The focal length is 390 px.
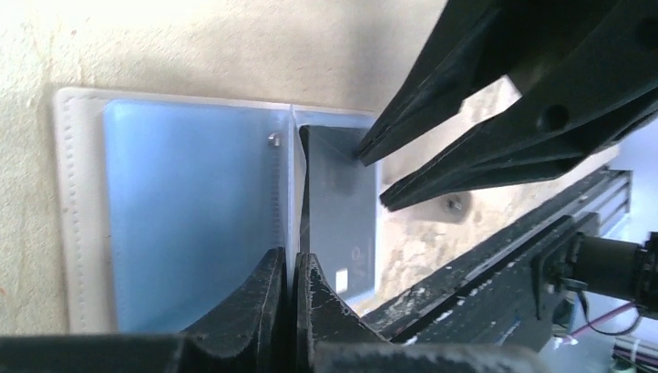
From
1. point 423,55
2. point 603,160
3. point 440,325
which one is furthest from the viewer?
point 603,160

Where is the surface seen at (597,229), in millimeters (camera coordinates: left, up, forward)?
(-358, -57, 534)

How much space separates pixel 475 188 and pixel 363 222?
0.059 m

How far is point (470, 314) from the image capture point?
0.323m

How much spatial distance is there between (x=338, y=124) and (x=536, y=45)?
88mm

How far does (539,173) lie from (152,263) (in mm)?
162

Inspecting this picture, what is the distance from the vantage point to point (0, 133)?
11.2 cm

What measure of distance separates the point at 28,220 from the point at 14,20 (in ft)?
0.196

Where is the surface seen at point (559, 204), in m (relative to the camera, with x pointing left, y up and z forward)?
(-0.264, -0.021, 0.459)

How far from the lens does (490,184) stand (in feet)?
0.569

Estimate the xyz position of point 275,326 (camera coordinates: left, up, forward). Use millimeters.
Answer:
(11, -30, 82)

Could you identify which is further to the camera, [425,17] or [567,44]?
[425,17]

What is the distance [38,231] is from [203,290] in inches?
2.40

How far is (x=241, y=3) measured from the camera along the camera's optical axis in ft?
0.532

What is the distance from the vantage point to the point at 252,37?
0.548 ft

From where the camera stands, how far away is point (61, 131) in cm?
12.2

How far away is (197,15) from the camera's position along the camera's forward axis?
0.491ft

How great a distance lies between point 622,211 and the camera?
2.145ft

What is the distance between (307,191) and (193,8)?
0.087 m

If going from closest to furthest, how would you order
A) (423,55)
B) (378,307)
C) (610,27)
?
1. (610,27)
2. (423,55)
3. (378,307)

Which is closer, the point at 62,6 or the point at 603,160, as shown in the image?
the point at 62,6

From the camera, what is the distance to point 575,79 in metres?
0.114

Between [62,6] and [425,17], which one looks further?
[425,17]
